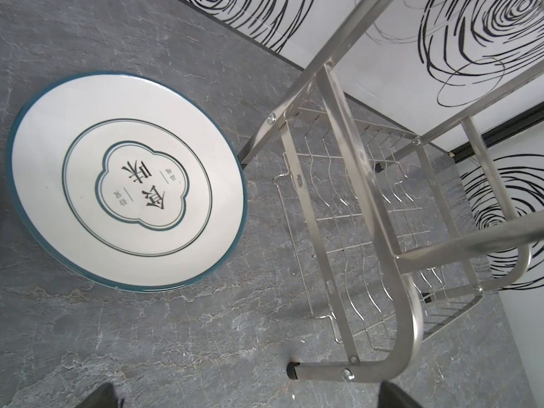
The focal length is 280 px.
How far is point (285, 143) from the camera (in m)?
0.280
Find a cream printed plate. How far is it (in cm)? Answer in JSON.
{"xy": [129, 193], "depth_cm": 25.4}
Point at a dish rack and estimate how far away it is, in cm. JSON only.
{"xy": [383, 264], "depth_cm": 19.0}
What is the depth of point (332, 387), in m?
0.314
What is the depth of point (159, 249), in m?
0.252
